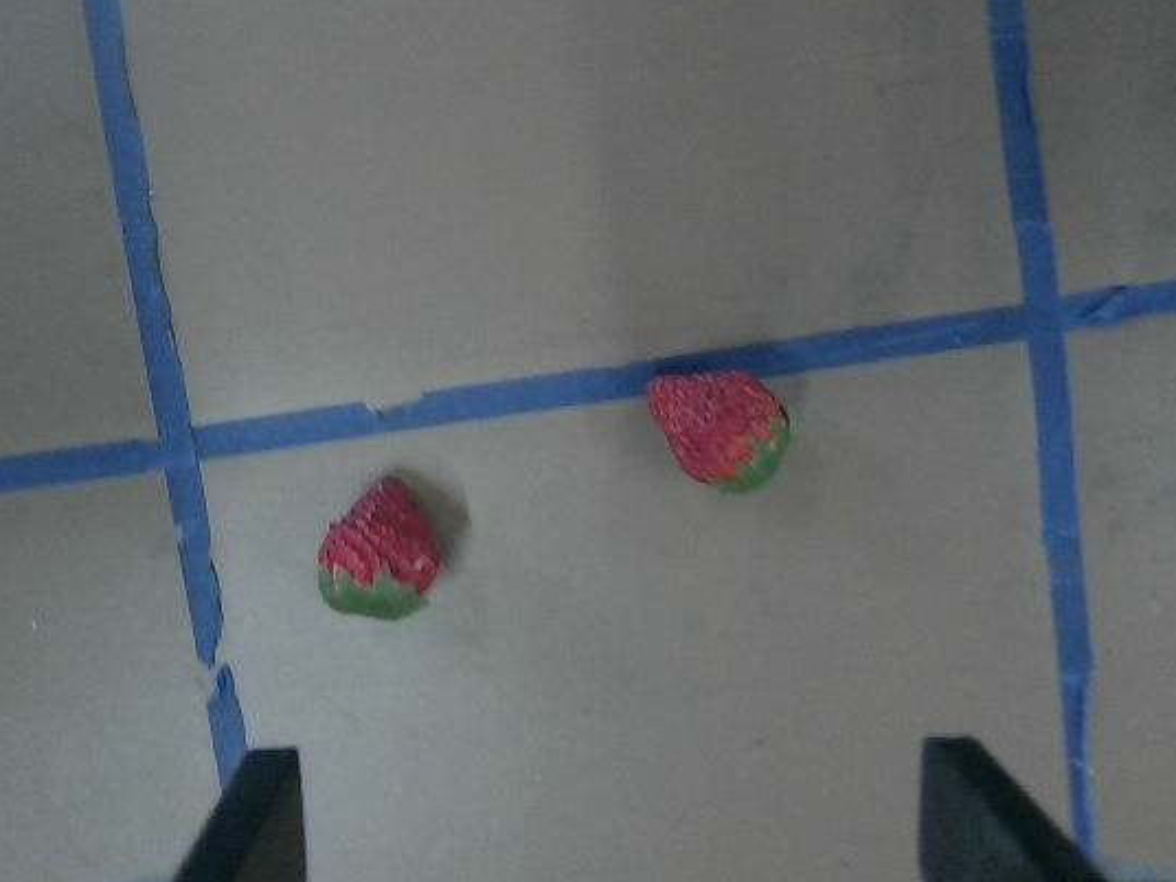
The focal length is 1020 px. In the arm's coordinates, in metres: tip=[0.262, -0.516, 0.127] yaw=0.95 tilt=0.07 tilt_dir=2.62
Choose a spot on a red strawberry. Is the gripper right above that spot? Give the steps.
Red strawberry: at (727, 428)
Spot straight below the gripper: (579, 588)
Gap right in the image: about 0.038 m
Gap up in the image: about 0.047 m
Image right, in the arm's axes = (cos(yaw), sin(yaw)) = (cos(0.95), sin(0.95)) = (0.582, 0.813)
Image up, in the arm's axes = (-sin(yaw), cos(yaw)) = (-0.813, 0.582)
Move = gap right * image right + gap up * image up = 0.038 * (0.582, 0.813) + 0.047 * (-0.813, 0.582) = (-0.016, 0.058) m
Goal = tip + move = (0.262, -0.516) + (-0.016, 0.058) = (0.246, -0.458) m
Distance to move = sqrt((-0.016)^2 + 0.058^2) = 0.060 m
Lined up (within 0.02 m)? 0.060 >= 0.02, so no
